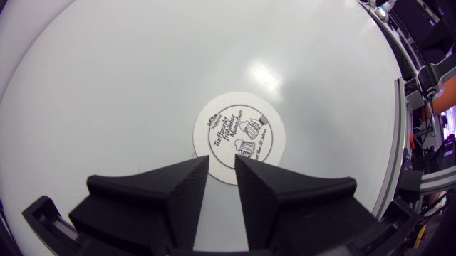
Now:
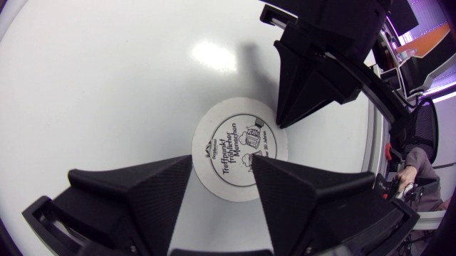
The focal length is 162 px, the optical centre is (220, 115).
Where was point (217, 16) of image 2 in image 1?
[300, 16]
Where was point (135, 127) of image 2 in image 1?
[260, 43]
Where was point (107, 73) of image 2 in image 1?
[243, 17]
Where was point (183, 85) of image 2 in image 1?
[287, 37]
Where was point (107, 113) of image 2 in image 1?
[242, 32]
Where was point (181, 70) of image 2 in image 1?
[285, 30]
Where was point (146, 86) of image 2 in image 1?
[267, 30]
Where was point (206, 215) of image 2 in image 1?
[297, 106]
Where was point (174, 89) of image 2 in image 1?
[282, 36]
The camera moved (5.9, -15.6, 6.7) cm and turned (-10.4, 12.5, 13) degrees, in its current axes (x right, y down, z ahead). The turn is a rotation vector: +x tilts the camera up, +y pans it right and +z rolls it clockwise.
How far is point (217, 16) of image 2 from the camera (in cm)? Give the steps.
Match in image 1: (300, 16)
Lens distortion: too large to triangulate
Estimated depth: about 17.0 cm
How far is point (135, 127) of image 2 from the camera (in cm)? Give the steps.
Match in image 1: (260, 43)
Lens distortion: too large to triangulate
Estimated depth: about 12.7 cm
